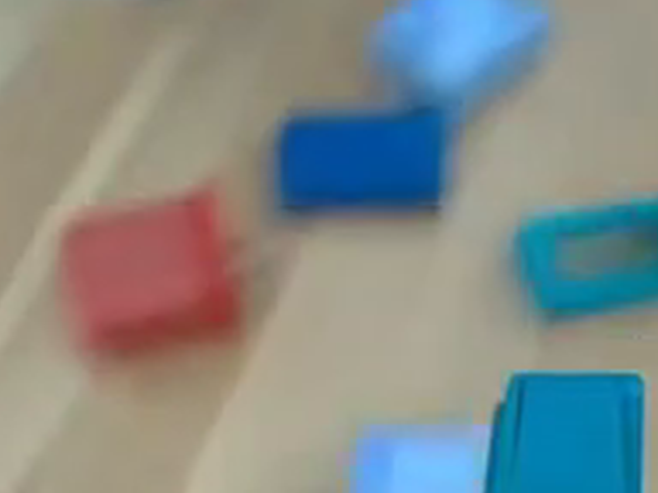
Depth comparison between the spot at (577, 443) and the spot at (344, 220): which is farther?
spot at (344, 220)

How far is the spot at (399, 176) from where the picture was taken (m)? Leave out the unit.
0.413

Would the spot at (125, 5) be farther from the viewpoint than the spot at (306, 316)?
yes

what is distance of the spot at (364, 248) to the camera
I need it in m. Leave out the unit.
0.416

